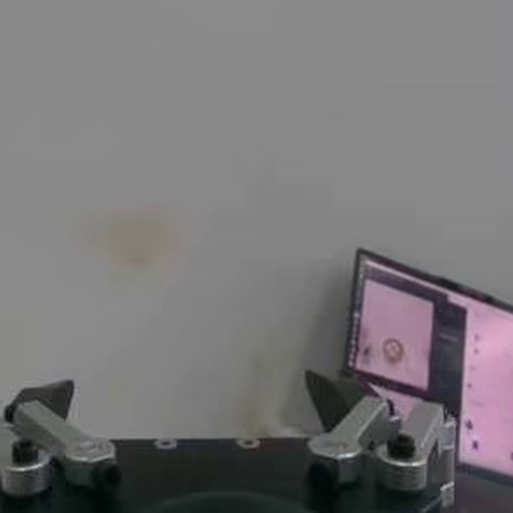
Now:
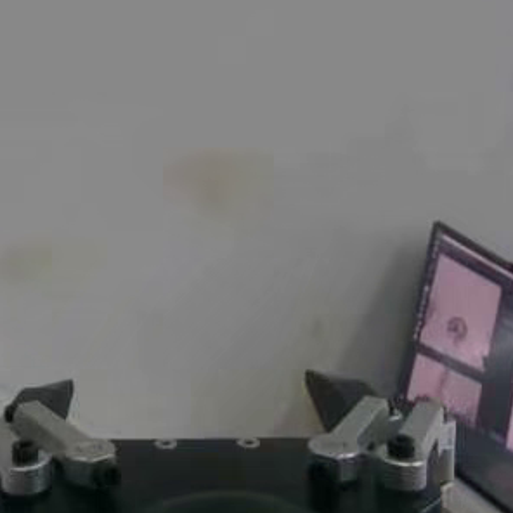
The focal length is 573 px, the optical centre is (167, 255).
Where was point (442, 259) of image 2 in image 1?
[369, 284]
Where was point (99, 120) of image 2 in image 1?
[17, 198]
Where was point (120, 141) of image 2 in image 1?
[40, 214]
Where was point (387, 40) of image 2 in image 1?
[285, 84]
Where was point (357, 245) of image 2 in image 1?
[287, 280]
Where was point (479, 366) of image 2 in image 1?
[420, 384]
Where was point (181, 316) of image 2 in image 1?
[122, 373]
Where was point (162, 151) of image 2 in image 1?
[81, 219]
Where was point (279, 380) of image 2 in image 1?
[230, 422]
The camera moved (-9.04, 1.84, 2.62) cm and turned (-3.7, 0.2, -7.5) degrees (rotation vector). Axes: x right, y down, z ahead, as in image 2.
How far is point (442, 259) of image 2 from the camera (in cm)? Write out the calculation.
In image 1: (369, 284)
Lens distortion: small
Without the rotation = (369, 284) rotated by (3.7, -0.2, 7.5) degrees = (363, 273)
Disparity in x = 363 - 442 = -79 px
Pixels from centre = 363 - 167 = 196 px
Depth = (focal length · move right - pixels from centre · move ahead) / disparity = (573 · (-9.04) - 196 · 2.62) / (-79) = (-5179.92 - 513.52) / (-79) = -5693.44 / (-79) = 72.1 cm
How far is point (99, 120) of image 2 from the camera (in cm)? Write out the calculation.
In image 1: (17, 198)
Lens distortion: small
Without the rotation = (17, 198) rotated by (3.7, -0.2, 7.5) degrees = (25, 141)
Disparity in x = 25 - 99 = -74 px
Pixels from centre = 25 - 167 = -142 px
Depth = (focal length · move right - pixels from centre · move ahead) / disparity = (573 · (-9.04) - (-142) · 2.62) / (-74) = (-5179.92 - (-372.04)) / (-74) = -4807.88 / (-74) = 65.0 cm
